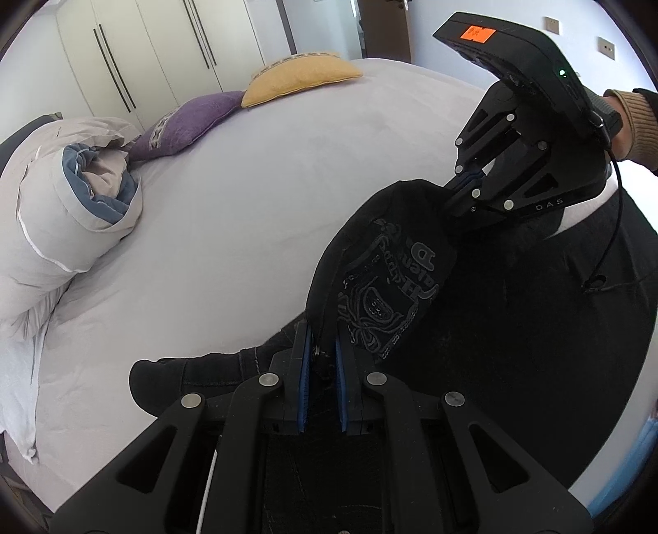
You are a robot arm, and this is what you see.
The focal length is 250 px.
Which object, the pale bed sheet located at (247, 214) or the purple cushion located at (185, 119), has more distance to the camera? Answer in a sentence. The farther one is the purple cushion.
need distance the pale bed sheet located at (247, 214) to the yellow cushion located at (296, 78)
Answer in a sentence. It comes to 69.3 cm.
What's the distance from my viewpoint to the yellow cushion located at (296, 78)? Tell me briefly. Roughly 74.0 cm from the viewpoint.
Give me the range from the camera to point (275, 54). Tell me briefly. Around 218.0 cm.
